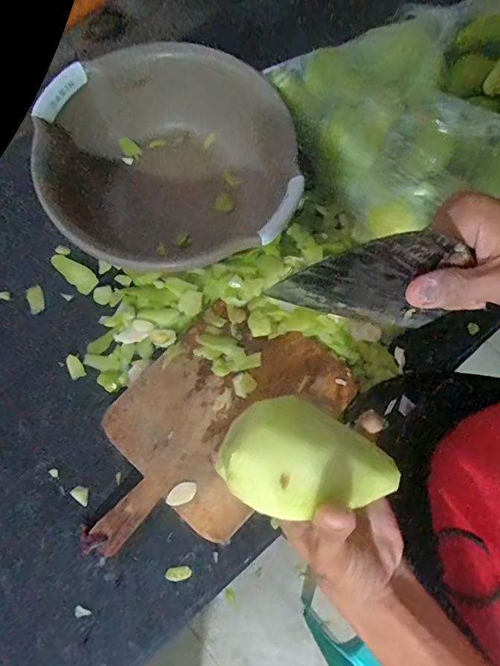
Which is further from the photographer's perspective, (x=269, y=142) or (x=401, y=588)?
(x=269, y=142)

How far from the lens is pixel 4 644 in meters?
0.56

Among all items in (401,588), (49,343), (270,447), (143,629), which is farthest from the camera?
(49,343)

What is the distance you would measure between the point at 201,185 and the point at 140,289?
199mm

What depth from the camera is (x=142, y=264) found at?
0.58 m

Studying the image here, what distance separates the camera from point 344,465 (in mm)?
277

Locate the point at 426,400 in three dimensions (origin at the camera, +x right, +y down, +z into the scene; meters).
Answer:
(0.192, 0.073, 0.501)

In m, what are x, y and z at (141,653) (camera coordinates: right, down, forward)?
(-0.133, 0.395, 0.566)

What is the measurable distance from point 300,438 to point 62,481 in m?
0.48

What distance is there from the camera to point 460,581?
0.36 meters

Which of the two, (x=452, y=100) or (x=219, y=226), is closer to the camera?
(x=452, y=100)

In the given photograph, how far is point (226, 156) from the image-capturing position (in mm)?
732

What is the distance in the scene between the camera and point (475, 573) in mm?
348

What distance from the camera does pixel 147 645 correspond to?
0.57 m

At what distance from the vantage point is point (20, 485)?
2.051 ft

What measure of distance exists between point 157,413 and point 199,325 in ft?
0.45

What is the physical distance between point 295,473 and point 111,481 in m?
0.43

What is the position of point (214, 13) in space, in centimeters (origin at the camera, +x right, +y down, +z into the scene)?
(-11.3, -102.3, 147.0)

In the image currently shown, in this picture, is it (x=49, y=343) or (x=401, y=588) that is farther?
(x=49, y=343)

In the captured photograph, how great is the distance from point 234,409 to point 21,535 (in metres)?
0.32

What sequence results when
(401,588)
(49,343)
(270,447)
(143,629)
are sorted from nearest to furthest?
(270,447) → (401,588) → (143,629) → (49,343)

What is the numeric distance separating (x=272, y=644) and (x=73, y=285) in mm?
1080

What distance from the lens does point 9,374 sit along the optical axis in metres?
0.68
